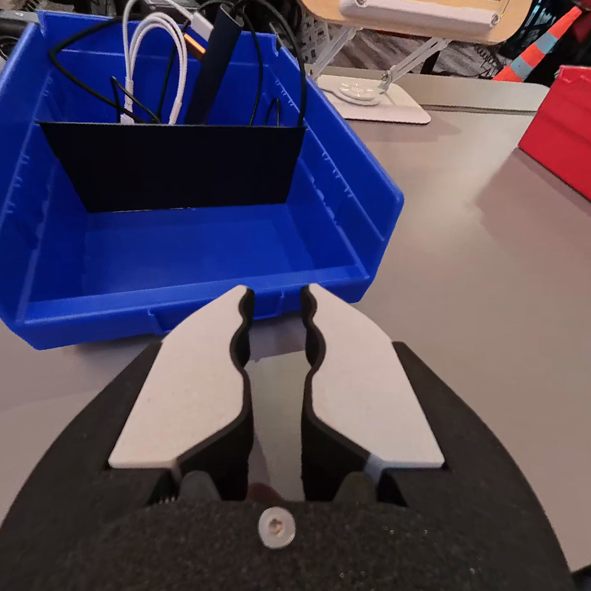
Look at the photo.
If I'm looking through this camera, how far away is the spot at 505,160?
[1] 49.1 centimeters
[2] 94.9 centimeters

1

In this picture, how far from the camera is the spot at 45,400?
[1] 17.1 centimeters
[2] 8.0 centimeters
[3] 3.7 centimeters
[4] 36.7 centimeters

1

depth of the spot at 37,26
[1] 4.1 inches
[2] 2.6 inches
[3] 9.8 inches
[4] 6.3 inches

3

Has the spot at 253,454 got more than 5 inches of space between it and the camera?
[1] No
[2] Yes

2

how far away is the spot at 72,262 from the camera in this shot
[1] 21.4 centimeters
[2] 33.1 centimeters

1

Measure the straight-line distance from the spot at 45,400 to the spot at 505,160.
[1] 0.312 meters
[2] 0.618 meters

2

